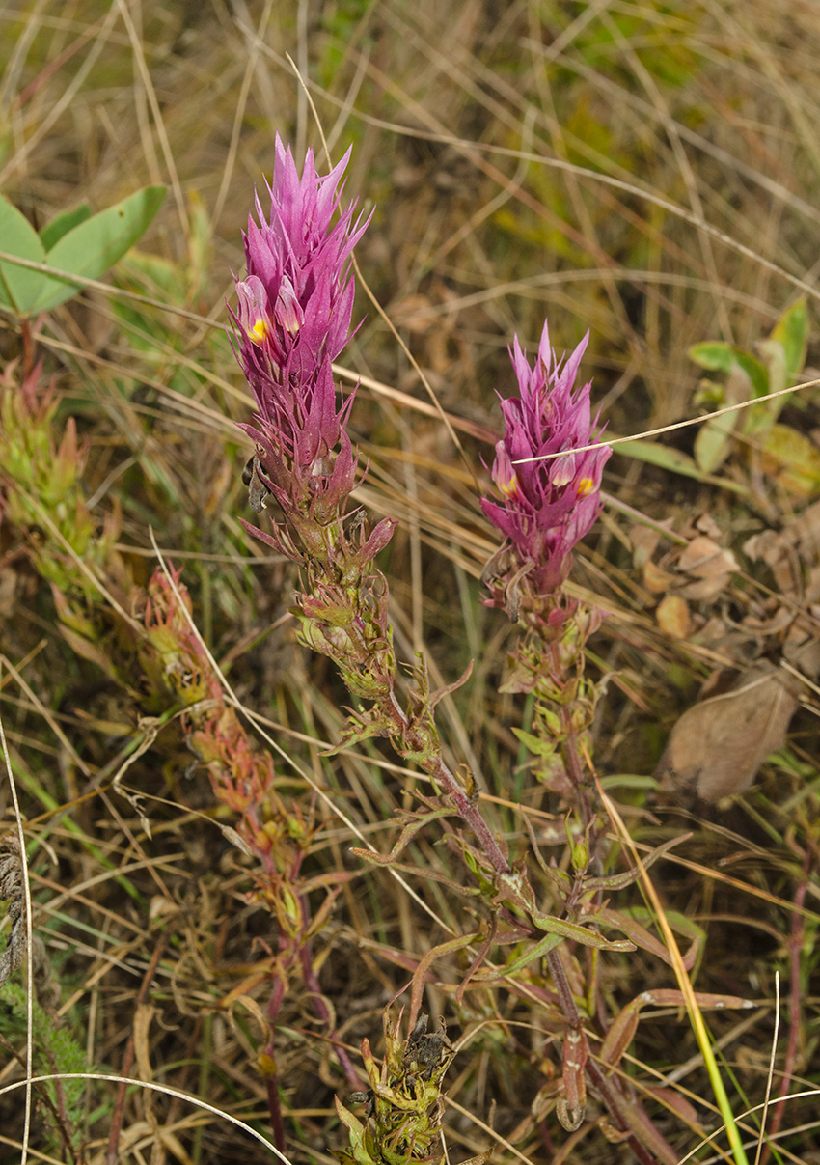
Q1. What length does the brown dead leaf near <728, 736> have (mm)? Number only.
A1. 42

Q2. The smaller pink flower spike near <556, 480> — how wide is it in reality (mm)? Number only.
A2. 21

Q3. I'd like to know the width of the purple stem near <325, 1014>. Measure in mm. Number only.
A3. 2

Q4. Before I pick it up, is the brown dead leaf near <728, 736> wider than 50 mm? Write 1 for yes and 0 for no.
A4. 0

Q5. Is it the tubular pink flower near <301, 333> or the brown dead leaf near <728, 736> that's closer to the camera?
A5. tubular pink flower

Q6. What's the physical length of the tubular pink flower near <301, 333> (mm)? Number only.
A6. 64

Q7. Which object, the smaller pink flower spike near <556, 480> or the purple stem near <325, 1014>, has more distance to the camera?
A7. purple stem

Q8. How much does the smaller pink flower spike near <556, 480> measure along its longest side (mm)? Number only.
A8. 51

